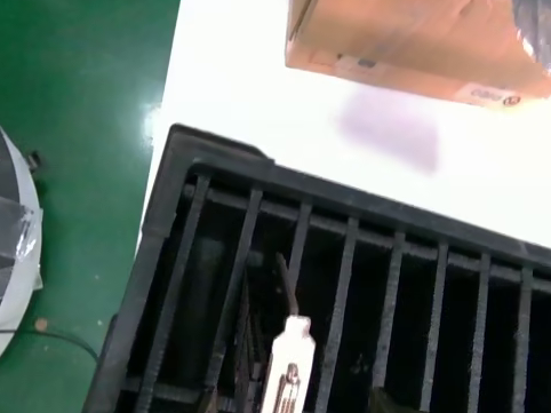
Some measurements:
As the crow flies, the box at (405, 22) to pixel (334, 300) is 27.7 cm.
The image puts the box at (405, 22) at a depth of 43.5 cm.
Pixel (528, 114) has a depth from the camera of 58.7 cm.
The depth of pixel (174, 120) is 47.3 cm.
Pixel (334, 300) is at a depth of 33.2 cm.
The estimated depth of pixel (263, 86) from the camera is 51.1 cm.
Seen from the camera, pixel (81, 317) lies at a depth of 100.4 cm.
